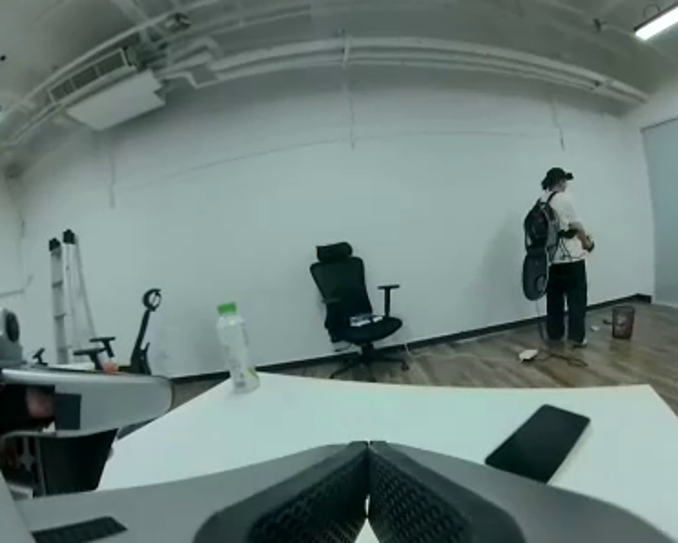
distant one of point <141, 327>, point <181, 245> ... Point <181, 245>
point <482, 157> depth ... 2.54 metres
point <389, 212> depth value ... 2.57 metres
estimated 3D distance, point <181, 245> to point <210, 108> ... 1.39 metres
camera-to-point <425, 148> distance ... 2.54 metres
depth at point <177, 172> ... 2.55 metres
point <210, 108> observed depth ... 2.51 metres
